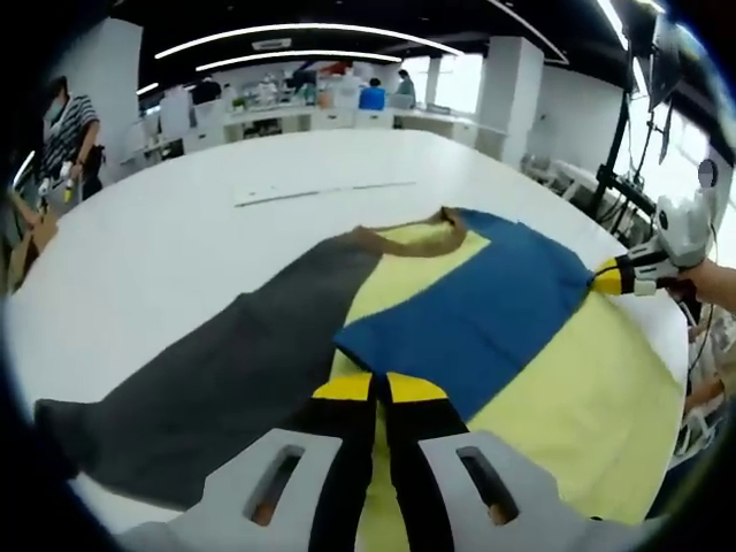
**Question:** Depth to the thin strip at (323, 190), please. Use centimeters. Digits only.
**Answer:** 34

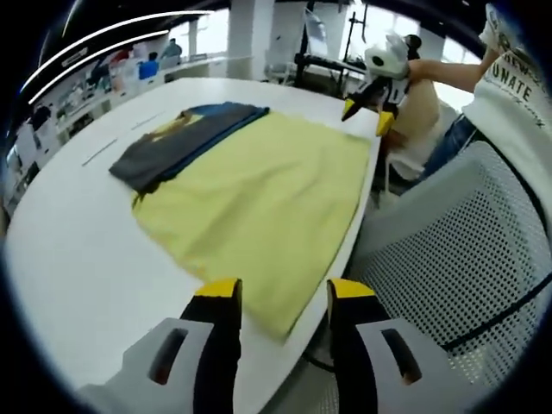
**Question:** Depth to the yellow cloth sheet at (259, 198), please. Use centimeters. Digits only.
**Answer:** 21

